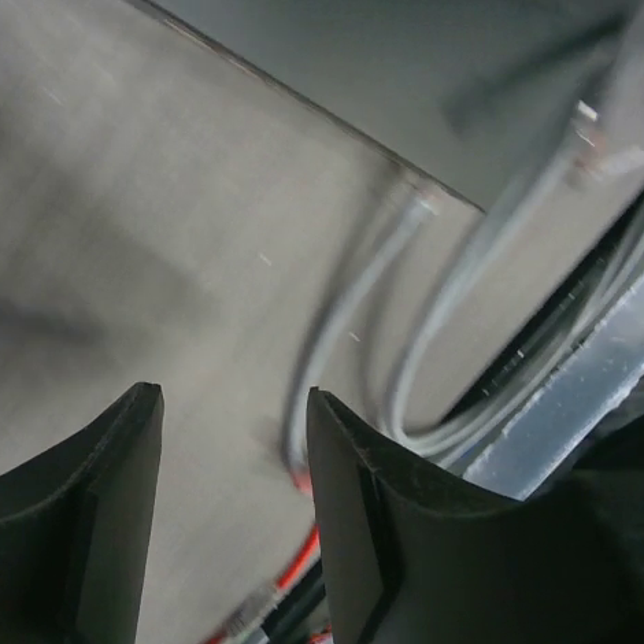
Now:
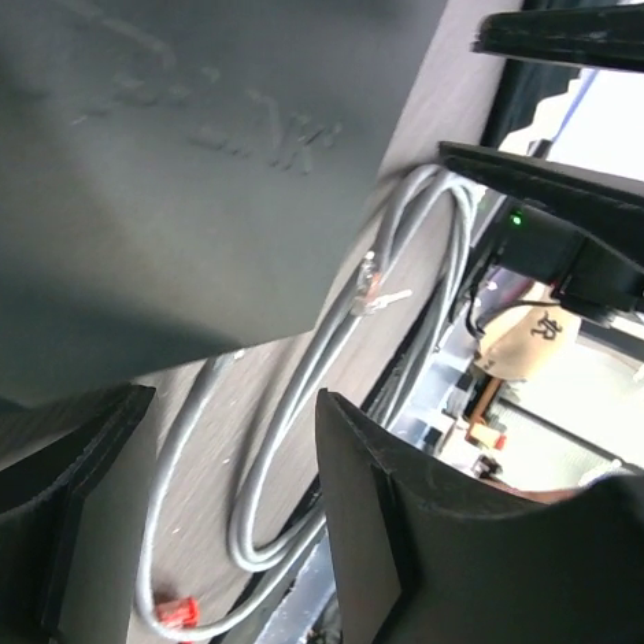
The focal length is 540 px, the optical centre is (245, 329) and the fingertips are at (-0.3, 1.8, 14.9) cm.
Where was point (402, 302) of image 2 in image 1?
[620, 178]
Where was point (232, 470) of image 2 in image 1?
[359, 351]
